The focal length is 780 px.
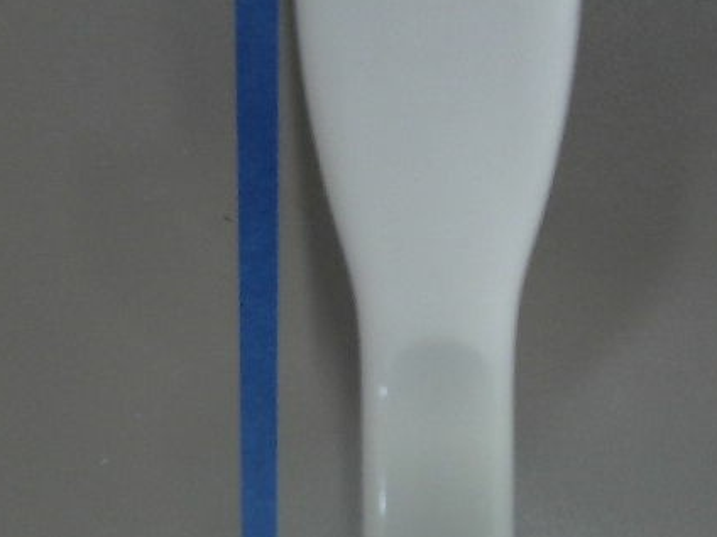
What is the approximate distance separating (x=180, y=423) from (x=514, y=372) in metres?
0.089

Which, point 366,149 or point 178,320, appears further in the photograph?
point 178,320

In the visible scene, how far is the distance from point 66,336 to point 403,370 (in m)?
0.112

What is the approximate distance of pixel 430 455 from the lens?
130mm

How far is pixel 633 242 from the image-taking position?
7.19 inches

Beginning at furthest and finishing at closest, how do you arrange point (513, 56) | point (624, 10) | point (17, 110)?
point (17, 110) → point (624, 10) → point (513, 56)

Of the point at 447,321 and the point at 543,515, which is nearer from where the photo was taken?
the point at 447,321

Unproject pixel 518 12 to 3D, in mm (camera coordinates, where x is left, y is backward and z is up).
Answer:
(-26, -130, 42)

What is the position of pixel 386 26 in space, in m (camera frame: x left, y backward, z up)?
(-0.005, -0.129, 0.039)

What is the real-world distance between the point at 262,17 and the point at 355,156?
6.3 cm

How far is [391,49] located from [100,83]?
0.088 m

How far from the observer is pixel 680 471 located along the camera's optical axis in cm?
19.6

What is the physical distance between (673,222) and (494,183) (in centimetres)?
7.0

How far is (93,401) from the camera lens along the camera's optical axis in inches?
8.25

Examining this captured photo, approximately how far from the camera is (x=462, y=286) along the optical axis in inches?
5.20

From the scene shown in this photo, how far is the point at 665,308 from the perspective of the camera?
186 mm

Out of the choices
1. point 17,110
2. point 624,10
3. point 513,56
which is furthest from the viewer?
point 17,110

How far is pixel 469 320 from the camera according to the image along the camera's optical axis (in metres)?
0.132

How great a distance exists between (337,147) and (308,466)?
0.104m

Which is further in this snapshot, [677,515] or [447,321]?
[677,515]

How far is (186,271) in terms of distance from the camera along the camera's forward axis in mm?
197

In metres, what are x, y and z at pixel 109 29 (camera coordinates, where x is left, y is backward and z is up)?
(0.057, -0.183, 0.055)

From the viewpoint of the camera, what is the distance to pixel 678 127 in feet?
0.574
